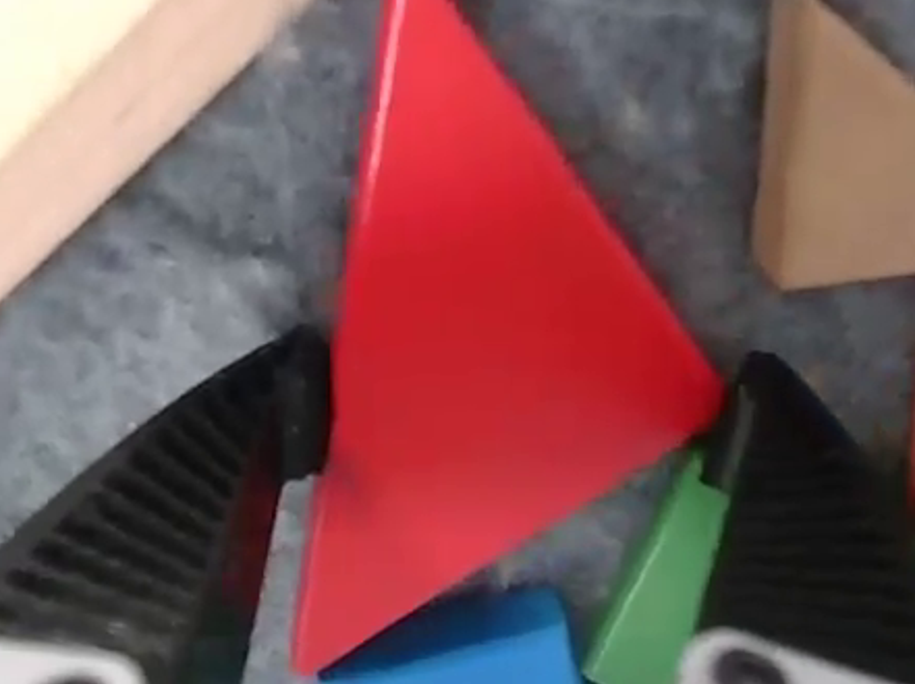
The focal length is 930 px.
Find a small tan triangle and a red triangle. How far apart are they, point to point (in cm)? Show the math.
Small tan triangle: at (874, 189), depth ≈ 9.9 cm
Red triangle: at (515, 367), depth ≈ 11.2 cm
Offset across the image ≈ 4.2 cm
Depth offset = 11.2 − 9.9 = 1.3 cm
Total distance = √(offset across the image² + depth offset²) = √(4.2² + 1.3²) = 4.4 cm
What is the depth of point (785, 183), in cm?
10.1
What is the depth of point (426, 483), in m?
0.119
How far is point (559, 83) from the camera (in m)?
0.103
